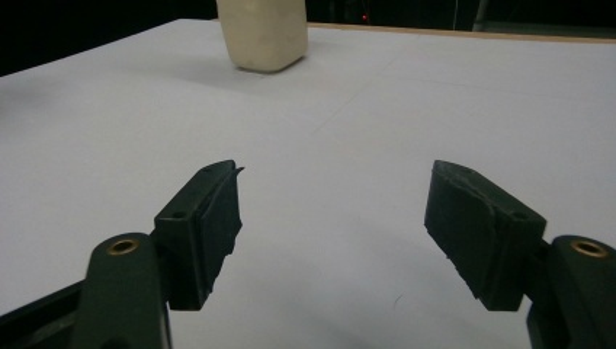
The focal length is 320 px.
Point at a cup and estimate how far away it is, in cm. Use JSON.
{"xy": [263, 34], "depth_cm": 32.9}
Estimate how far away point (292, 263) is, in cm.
15.8
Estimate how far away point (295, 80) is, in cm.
34.1
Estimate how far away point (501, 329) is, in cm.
12.3
